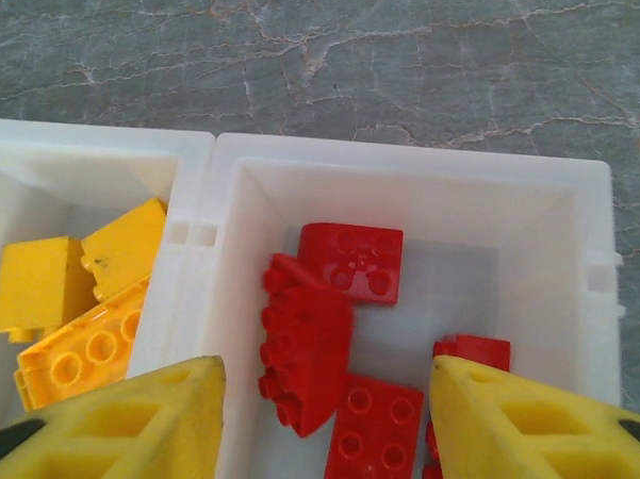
From the fingertips, how would one move along the gripper's axes to arrive at the studs-up brick seen at 373,444 in cm? A rough figure will do.
Right by 2cm, down by 7cm, forward by 3cm
